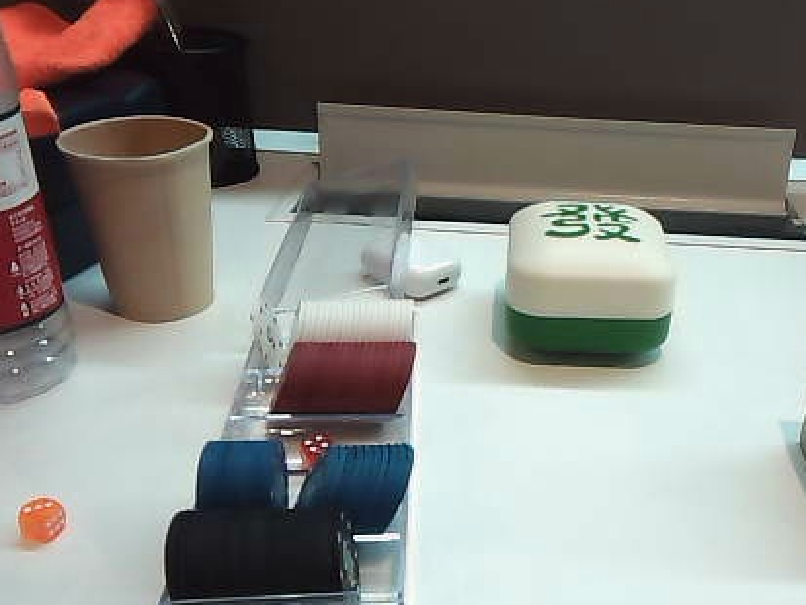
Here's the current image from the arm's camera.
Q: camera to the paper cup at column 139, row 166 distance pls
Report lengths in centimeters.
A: 43.2cm
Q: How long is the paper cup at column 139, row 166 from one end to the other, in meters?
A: 0.108m
